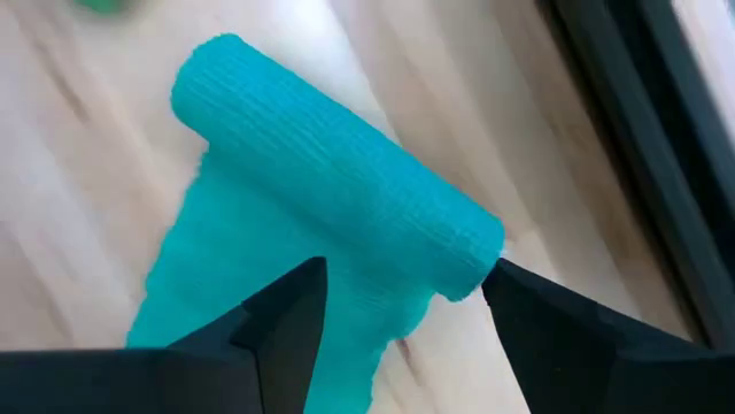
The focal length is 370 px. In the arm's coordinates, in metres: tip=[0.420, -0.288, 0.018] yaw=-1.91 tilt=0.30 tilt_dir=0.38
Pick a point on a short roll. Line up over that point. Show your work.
Short roll: at (334, 173)
Where the gripper would land: (410, 271)
Gap right in the image ≈ -0.018 m
Gap up in the image ≈ 0.030 m
Image right, in the arm's axes = (cos(yaw), sin(yaw)) = (cos(-1.91), sin(-1.91)) = (-0.333, -0.943)
Image up, in the arm's axes = (-sin(yaw), cos(yaw)) = (0.943, -0.333)
Move = gap right * image right + gap up * image up = -0.018 * (-0.333, -0.943) + 0.030 * (0.943, -0.333) = (0.034, 0.007) m
New position = tip + move = (0.420, -0.288) + (0.034, 0.007) = (0.454, -0.281) m
Length of the move = sqrt(0.034^2 + 0.007^2) = 0.035 m
Lined up already (within 0.02 m)? 0.035 >= 0.02, so no
